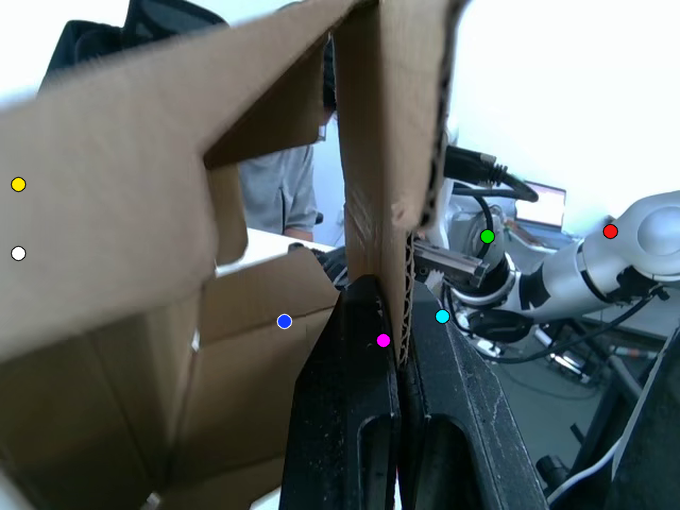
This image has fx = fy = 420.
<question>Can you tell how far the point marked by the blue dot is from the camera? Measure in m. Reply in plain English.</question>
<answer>Estimated at 0.172 metres.</answer>
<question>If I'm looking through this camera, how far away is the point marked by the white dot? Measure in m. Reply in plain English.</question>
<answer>Around 0.066 metres.</answer>
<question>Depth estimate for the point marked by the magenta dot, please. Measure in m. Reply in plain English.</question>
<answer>The camera is 0.068 metres from the point marked by the magenta dot.</answer>
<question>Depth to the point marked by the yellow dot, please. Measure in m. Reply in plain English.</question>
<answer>0.065 metres, roughly.</answer>
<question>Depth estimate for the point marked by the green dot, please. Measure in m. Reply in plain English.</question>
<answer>Roughly 0.339 metres.</answer>
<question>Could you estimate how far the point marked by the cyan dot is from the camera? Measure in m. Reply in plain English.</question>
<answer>About 0.073 metres.</answer>
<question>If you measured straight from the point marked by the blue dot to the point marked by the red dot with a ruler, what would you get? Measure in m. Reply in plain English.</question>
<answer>I get 0.295 metres.</answer>
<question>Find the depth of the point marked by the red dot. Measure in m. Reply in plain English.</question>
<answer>Roughly 0.337 metres from the viewpoint.</answer>
